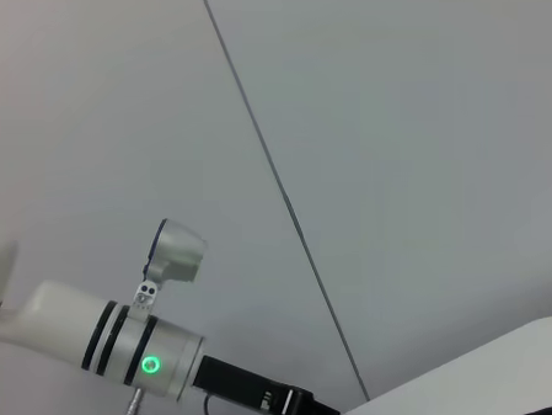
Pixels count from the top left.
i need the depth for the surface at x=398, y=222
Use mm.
About 822 millimeters
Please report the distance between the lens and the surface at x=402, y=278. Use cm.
About 83.0 centimeters
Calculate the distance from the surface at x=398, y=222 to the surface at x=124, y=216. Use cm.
About 29.7 centimeters
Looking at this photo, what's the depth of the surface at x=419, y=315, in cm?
About 83.8 centimeters
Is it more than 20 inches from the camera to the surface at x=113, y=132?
Yep
